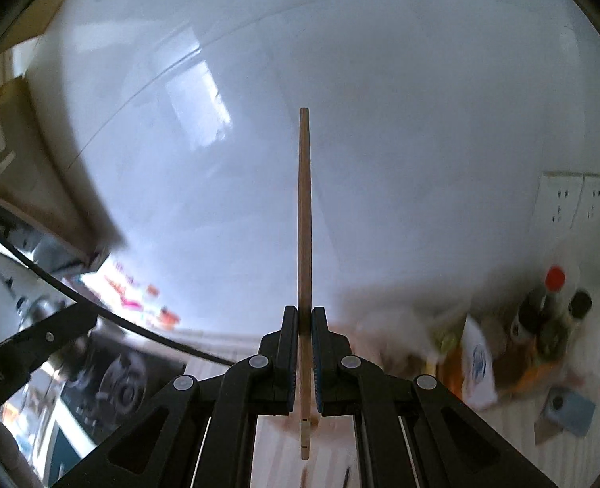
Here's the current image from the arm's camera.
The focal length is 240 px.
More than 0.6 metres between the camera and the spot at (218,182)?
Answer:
no
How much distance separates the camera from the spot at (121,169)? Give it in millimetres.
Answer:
291 millimetres
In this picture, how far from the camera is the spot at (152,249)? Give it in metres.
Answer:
0.388 metres
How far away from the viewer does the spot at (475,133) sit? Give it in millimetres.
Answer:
185 millimetres
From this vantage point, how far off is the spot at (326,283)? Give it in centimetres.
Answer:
35.1 centimetres
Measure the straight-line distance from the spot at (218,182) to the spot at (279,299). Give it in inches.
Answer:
8.3 inches
